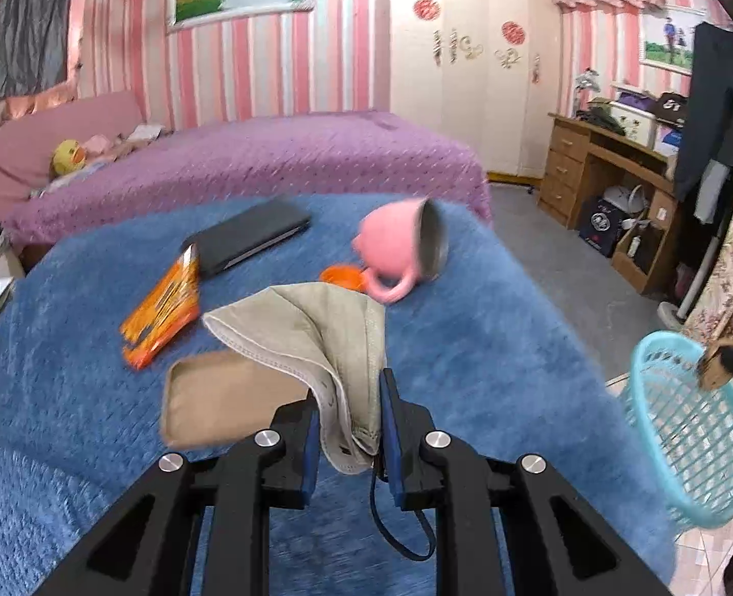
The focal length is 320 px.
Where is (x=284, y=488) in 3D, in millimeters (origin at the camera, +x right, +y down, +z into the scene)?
(-18, 43, 61)

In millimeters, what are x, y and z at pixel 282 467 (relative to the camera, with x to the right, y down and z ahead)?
(-20, 41, 68)

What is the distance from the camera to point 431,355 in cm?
23.1

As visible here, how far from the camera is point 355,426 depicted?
101 mm

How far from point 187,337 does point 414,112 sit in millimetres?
2352

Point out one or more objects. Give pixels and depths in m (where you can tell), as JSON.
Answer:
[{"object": "orange packet", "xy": [162, 310], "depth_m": 0.234}, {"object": "used face mask", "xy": [321, 335], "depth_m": 0.126}, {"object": "blue blanket", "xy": [70, 386]}, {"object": "tipped pink mug", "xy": [398, 248], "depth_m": 0.275}, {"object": "brown phone case", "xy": [214, 402], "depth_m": 0.187}, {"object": "black case", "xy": [254, 233], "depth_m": 0.346}]

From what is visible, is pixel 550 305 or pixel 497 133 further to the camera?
pixel 497 133

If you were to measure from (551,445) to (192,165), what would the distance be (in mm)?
1127

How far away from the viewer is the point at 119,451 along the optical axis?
14.5 cm

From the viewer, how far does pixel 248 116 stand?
7.740 feet

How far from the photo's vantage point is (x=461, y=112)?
2.08 m

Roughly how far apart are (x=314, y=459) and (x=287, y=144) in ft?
3.63

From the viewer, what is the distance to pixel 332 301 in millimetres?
137

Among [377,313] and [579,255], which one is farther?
[579,255]

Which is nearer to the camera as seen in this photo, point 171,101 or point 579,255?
point 579,255

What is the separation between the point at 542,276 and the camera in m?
1.29

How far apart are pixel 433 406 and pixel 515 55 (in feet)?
9.35

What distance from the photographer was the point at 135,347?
212 mm
